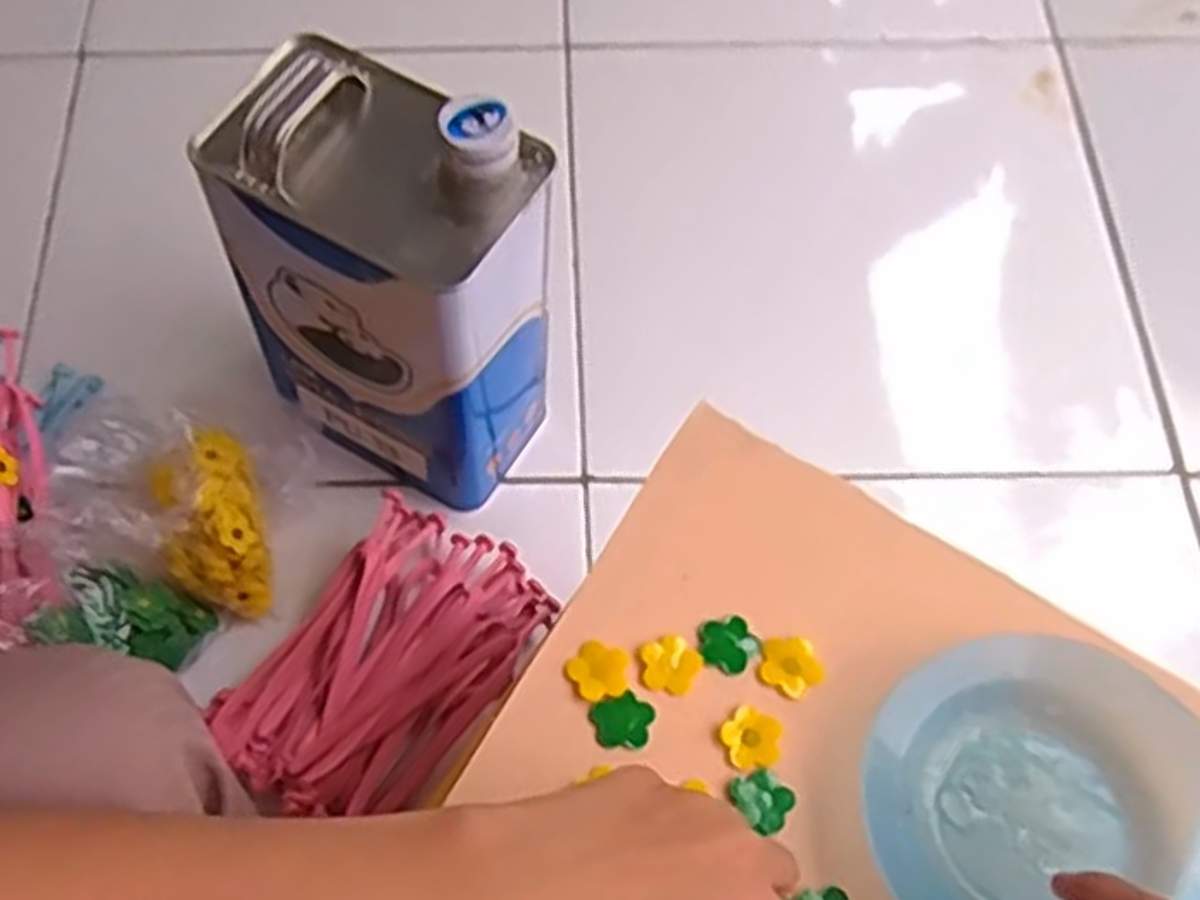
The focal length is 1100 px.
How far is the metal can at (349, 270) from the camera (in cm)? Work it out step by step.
Endpoints: (297, 37), (479, 507)
Actual size ≈ 29.8 cm
Apparent size = sqrt((479 - 297)^2 + (507 - 37)^2) = 504 px
Depth = focal length * actual size / apparent size = 1100 * 29.8 / 504 = 65.0 cm
